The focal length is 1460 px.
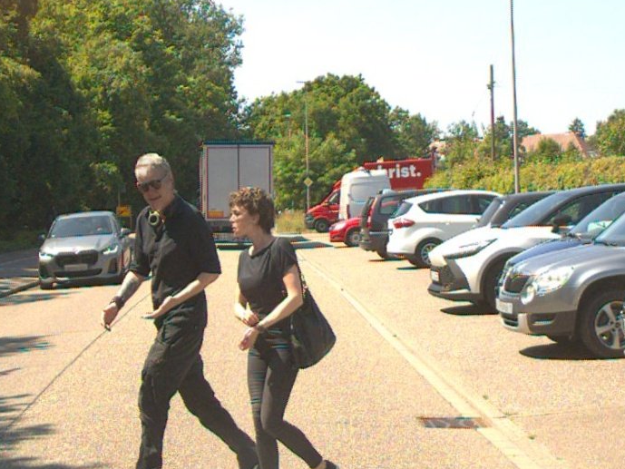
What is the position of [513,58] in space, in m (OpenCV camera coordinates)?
(5.86, -4.90, 42.93)

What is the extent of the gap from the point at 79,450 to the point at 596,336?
21.5ft

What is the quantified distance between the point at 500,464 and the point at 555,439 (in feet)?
3.70

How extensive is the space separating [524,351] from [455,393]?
274cm

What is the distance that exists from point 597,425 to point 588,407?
857mm

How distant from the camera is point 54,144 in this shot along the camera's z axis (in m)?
66.2

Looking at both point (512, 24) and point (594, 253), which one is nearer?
point (594, 253)

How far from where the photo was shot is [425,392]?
12.6 metres

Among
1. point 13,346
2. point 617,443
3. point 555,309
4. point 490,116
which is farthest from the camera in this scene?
point 490,116

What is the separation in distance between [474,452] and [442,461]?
0.44 metres

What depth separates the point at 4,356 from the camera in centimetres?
1599

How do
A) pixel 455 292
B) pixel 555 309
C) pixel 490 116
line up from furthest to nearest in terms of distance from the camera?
pixel 490 116
pixel 455 292
pixel 555 309

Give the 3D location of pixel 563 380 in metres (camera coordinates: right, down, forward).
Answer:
(2.18, 1.21, 12.85)

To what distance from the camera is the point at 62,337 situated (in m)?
18.2

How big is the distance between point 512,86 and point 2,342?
27417 millimetres

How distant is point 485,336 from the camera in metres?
17.1

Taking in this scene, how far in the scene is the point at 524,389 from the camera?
12456 mm

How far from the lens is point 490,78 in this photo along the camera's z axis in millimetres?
79565

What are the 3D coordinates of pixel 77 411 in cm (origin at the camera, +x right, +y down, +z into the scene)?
(-183, 131, 1131)

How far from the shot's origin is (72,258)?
103 feet

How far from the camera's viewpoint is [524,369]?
13.6 metres

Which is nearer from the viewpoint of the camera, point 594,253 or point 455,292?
point 594,253

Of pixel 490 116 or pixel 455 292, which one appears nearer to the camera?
pixel 455 292
